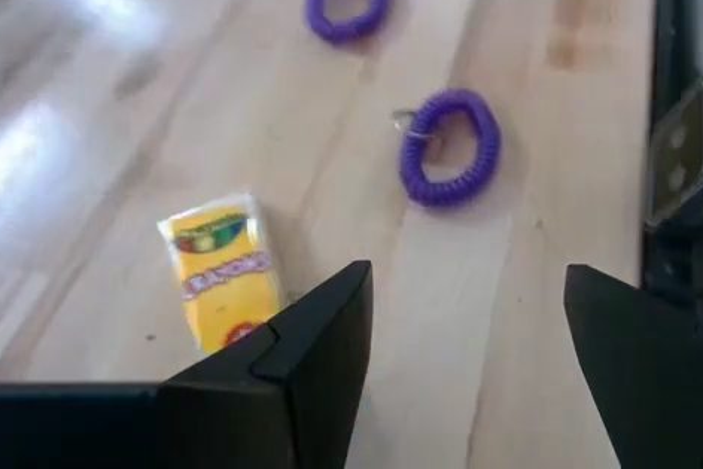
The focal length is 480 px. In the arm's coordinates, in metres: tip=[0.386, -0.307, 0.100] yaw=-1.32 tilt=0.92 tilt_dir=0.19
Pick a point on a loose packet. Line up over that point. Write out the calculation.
Loose packet: at (218, 268)
Spot straight below the gripper: (433, 370)
Error right in the picture ≈ -0.080 m
Error up in the picture ≈ 0.032 m
Picture right, in the arm's axes = (cos(yaw), sin(yaw)) = (cos(-1.32), sin(-1.32)) = (0.248, -0.969)
Picture up, in the arm's axes = (-sin(yaw), cos(yaw)) = (0.969, 0.248)
Move = error right · picture right + error up · picture up = -0.080 · (0.248, -0.969) + 0.032 · (0.969, 0.248) = (0.011, 0.085) m
Goal = tip + move = (0.386, -0.307) + (0.011, 0.085) = (0.397, -0.222) m
Length of the move = √(0.011² + 0.085²) = 0.086 m
Lined up to begin with (within 0.02 m)? 0.086 ≥ 0.02, so no
